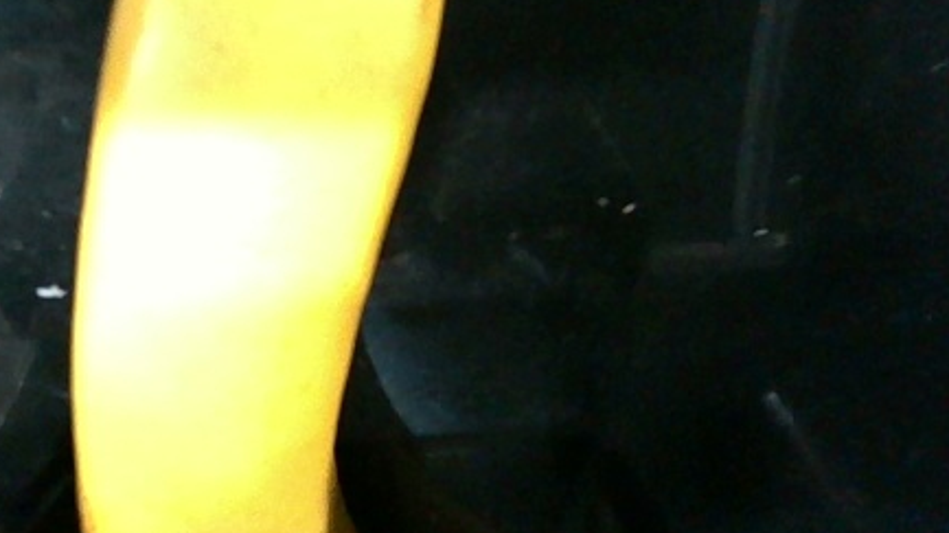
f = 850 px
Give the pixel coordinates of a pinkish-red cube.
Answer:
not in frame
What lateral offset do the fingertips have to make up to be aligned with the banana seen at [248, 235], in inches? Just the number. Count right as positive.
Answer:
-0.3
